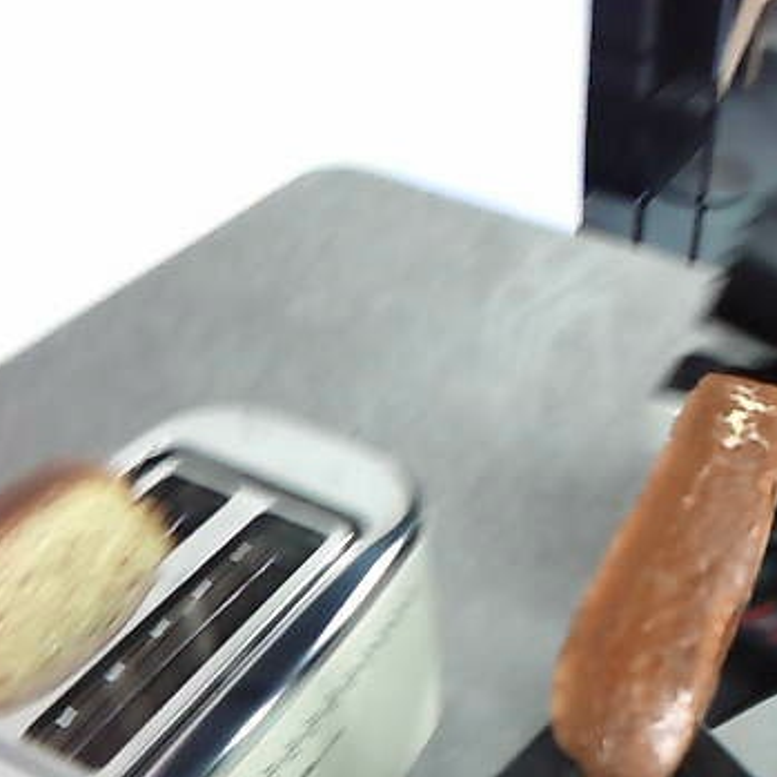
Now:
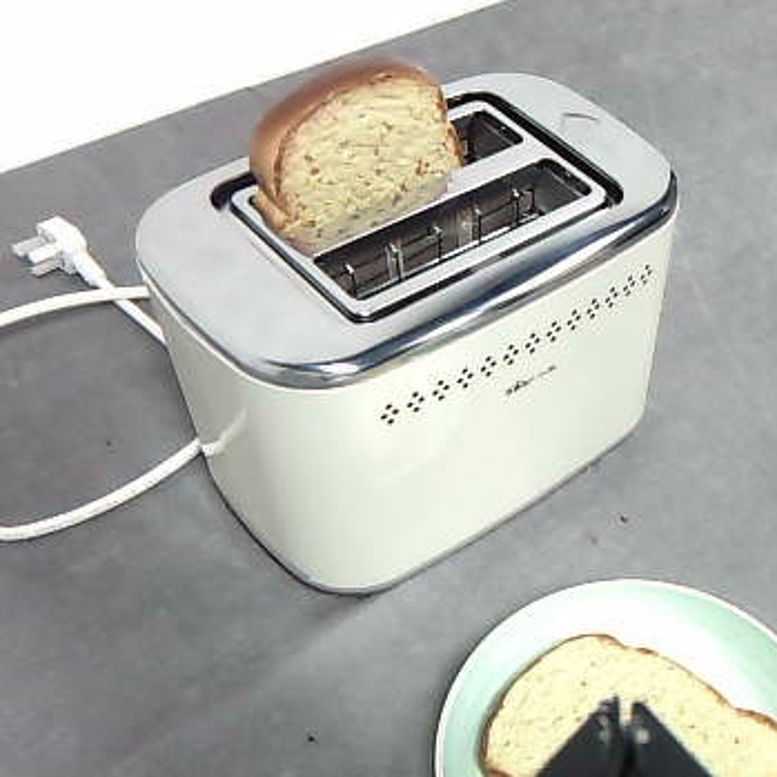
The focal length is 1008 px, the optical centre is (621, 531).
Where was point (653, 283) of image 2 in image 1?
[423, 599]
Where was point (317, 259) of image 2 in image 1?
[27, 730]
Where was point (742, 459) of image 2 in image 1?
hidden
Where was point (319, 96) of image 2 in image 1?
out of view
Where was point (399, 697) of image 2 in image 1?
out of view
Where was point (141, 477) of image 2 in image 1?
out of view
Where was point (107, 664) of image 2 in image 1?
out of view
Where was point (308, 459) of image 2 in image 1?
out of view
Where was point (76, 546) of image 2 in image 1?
out of view
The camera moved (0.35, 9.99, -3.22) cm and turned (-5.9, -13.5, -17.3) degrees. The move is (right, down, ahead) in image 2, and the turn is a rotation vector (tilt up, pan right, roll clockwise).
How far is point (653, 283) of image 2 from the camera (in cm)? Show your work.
Match in image 1: (423, 599)
Lens distortion: small
Without the rotation = (423, 599) rotated by (5.9, 13.5, 17.3) degrees = (664, 470)
Disparity in y = 470 - 283 = 187 px
Pixels from centre = 470 - 531 = -61 px
Depth = (focal length · move down - pixels from centre · move ahead) / disparity = (1008 · 9.99 - (-61) · (-3.22)) / 187 = (10069.92 - 196.42) / 187 = 9873.5 / 187 = 52.8 cm
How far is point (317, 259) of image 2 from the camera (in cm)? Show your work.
Match in image 1: (27, 730)
Lens distortion: small
Without the rotation = (27, 730) rotated by (5.9, 13.5, 17.3) degrees = (299, 479)
Disparity in y = 479 - 259 = 220 px
Pixels from centre = 479 - 531 = -52 px
Depth = (focal length · move down - pixels from centre · move ahead) / disparity = (1008 · 9.99 - (-52) · (-3.22)) / 220 = (10069.92 - 167.44) / 220 = 9902.48 / 220 = 45.0 cm
